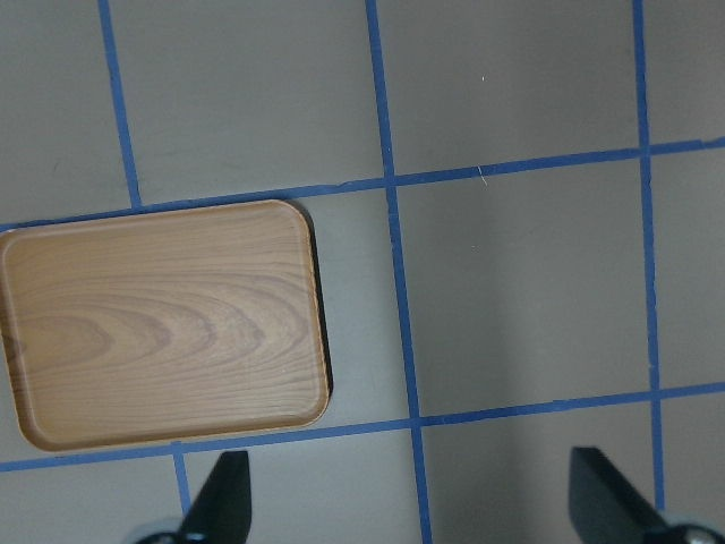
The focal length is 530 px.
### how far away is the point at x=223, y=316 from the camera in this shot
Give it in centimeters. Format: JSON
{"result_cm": 51.5}

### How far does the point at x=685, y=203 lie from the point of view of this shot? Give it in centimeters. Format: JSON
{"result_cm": 50.4}

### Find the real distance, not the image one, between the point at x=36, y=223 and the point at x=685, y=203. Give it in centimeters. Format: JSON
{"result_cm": 62.5}

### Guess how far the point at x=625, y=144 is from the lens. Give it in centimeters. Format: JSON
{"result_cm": 49.7}

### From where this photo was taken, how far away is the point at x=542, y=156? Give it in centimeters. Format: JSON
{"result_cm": 49.8}

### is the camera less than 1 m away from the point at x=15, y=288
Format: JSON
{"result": true}

